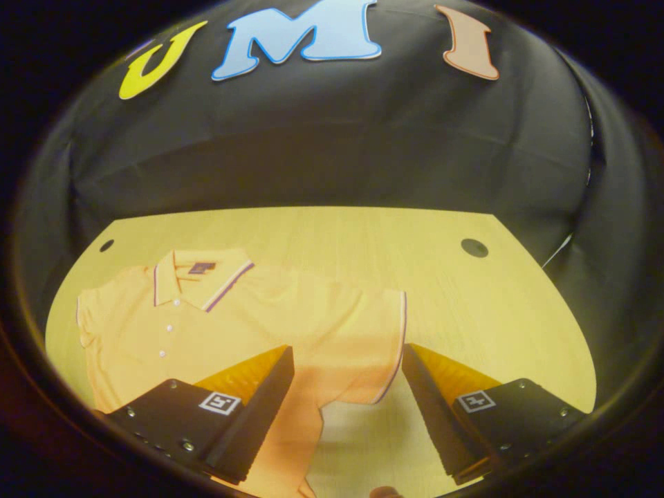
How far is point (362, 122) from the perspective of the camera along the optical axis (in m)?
0.335

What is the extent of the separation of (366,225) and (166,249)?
0.390m

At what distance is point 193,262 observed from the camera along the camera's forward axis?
11.94 inches

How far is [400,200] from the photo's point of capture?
435 mm

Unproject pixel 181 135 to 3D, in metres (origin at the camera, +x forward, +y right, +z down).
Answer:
(0.334, -0.332, -0.278)

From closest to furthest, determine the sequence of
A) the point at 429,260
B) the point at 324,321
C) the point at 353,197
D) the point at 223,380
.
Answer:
1. the point at 223,380
2. the point at 324,321
3. the point at 429,260
4. the point at 353,197

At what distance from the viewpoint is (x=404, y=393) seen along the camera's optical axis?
0.151 m

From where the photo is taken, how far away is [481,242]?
1.109 ft

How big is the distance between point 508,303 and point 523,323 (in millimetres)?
41

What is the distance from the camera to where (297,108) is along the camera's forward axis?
1.050 ft

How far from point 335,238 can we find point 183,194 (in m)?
0.394

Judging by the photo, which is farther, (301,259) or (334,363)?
(301,259)

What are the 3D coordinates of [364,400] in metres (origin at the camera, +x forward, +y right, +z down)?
(0.150, 0.026, 0.151)

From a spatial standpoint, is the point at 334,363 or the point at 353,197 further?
the point at 353,197

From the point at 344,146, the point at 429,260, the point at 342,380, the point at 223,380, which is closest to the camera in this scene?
the point at 223,380

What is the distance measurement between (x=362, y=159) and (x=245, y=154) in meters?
0.229

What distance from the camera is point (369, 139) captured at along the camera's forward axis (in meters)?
0.357

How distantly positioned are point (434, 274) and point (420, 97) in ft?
1.195

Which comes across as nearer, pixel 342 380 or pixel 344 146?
pixel 342 380

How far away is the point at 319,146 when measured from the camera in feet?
1.209

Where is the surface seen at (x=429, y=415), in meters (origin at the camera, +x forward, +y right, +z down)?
(0.071, 0.046, 0.093)

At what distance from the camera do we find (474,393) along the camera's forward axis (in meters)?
0.060

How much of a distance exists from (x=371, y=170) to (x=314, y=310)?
1.017ft
